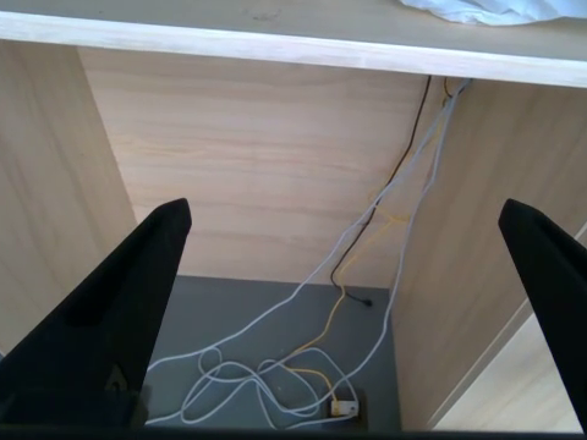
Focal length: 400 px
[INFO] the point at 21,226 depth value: 70.1 centimeters
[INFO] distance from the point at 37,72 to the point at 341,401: 99.4 centimeters
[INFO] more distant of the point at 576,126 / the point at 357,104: the point at 357,104
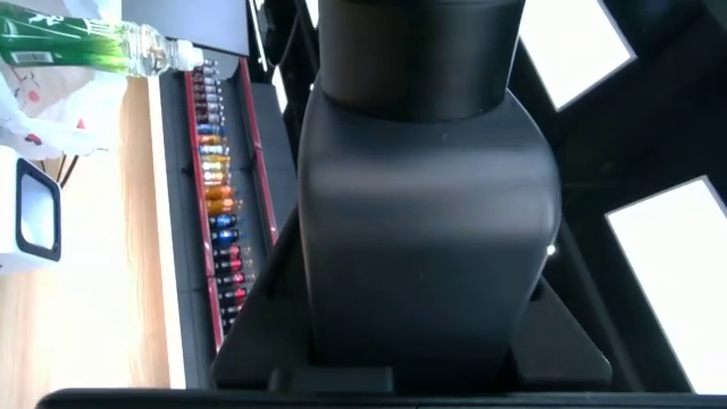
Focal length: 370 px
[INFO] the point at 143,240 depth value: 69.1 centimeters
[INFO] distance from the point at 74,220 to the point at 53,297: 16.5 centimeters
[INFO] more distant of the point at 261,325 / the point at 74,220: the point at 74,220
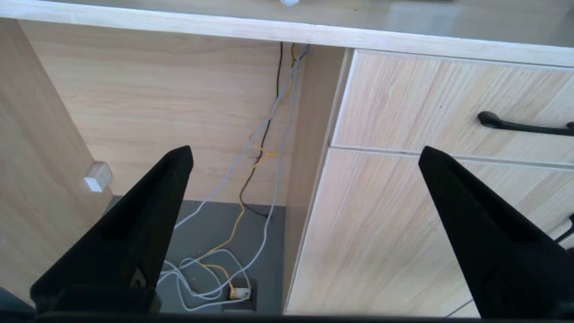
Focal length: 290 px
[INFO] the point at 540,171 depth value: 34.5 centimeters
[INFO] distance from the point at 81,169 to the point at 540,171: 125.8 centimeters
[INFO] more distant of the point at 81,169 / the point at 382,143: the point at 81,169
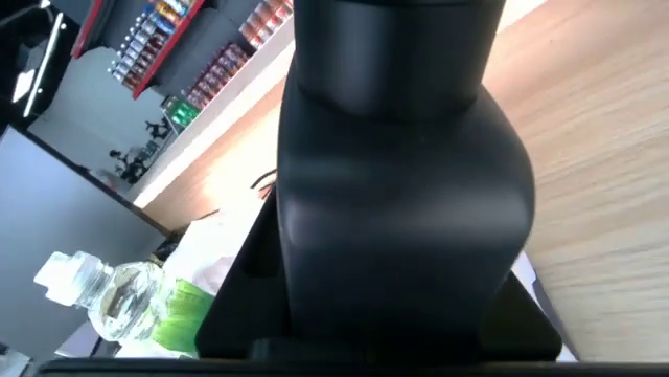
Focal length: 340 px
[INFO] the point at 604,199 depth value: 22.5 centimeters
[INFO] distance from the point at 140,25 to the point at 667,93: 214.8 centimeters
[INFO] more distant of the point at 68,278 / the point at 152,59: the point at 152,59
